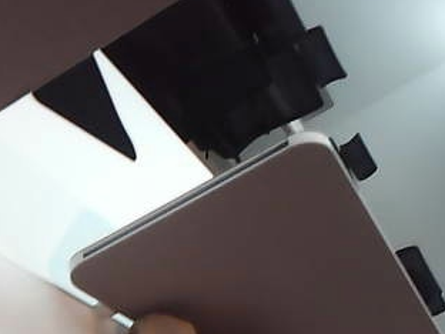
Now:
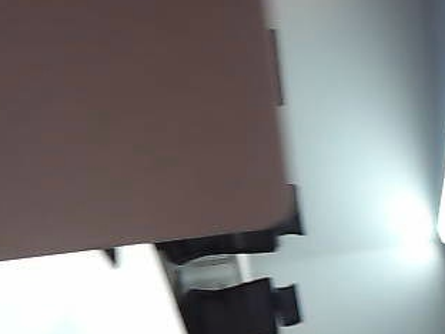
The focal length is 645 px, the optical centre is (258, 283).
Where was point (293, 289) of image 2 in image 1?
[358, 139]
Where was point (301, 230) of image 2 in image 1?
[340, 71]
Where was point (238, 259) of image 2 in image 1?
[294, 132]
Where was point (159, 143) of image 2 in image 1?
out of view
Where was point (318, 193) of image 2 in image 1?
[352, 31]
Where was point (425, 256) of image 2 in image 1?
out of view
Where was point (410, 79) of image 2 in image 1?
out of view
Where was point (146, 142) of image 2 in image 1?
out of view
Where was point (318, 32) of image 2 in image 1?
out of view
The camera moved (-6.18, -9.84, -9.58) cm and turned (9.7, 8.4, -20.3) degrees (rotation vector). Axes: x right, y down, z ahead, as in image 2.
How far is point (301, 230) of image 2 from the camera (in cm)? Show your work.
Same point in image 1: (340, 71)
Lens distortion: small
With the camera's turn undone = (340, 71) rotated by (-9.7, -8.4, 20.3) degrees = (292, 210)
Shift in y = 210 − 230 = -20 px
Pixels from centre = 210 − 283 = -73 px
Depth = (focal length × move down − pixels from centre × move ahead) ÷ shift = (645 × (-9.84) − (-73) × (-9.58)) ÷ (-20) = (-6346.8 − 699.34) ÷ (-20) = -7046.14 ÷ (-20) = 352.3 cm
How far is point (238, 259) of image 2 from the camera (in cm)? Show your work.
Same point in image 1: (294, 132)
Lens distortion: small
With the camera's turn undone = (294, 132) rotated by (-9.7, -8.4, 20.3) degrees = (231, 247)
Shift in y = 247 − 259 = -12 px
Pixels from centre = 247 − 283 = -36 px
Depth = (focal length × move down − pixels from centre × move ahead) ÷ shift = (645 × (-9.84) − (-36) × (-9.58)) ÷ (-12) = (-6346.8 − 344.88) ÷ (-12) = -6691.68 ÷ (-12) = 557.6 cm
